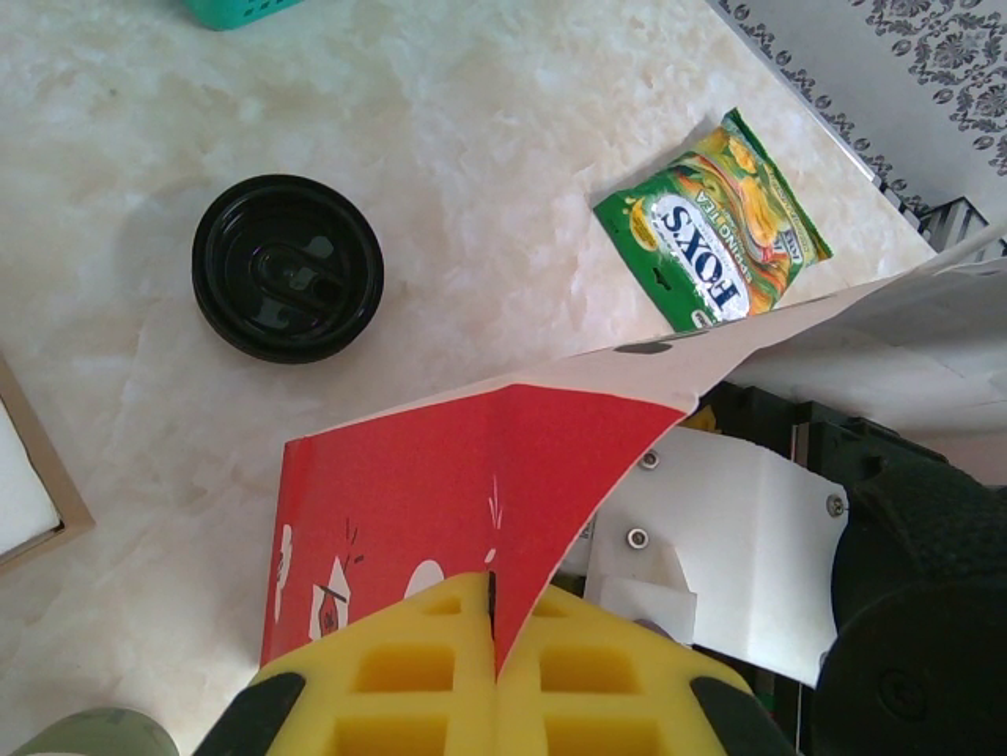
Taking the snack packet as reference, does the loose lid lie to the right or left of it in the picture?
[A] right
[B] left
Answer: [B] left
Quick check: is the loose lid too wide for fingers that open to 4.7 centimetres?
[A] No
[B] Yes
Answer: [B] Yes
